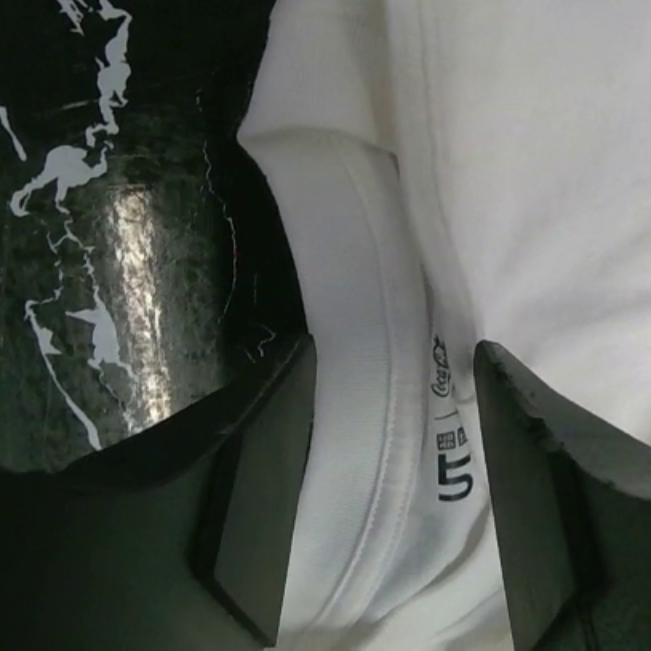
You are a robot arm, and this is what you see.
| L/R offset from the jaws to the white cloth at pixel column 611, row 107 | right: 5.0 cm |
